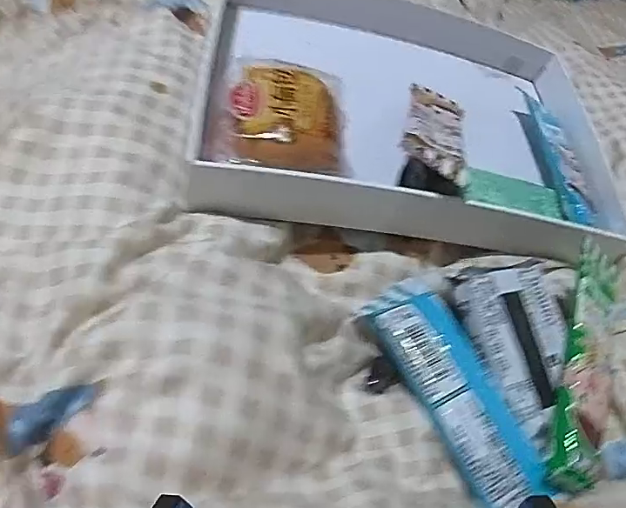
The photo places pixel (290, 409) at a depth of 0.193 m.
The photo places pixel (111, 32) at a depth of 0.305 m.
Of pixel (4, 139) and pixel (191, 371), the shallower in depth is pixel (191, 371).
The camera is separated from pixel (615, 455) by 0.218 m.
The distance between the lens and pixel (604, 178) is 0.322 m.
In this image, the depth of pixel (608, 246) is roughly 0.291 m.
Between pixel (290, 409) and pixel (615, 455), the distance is 0.164 m.
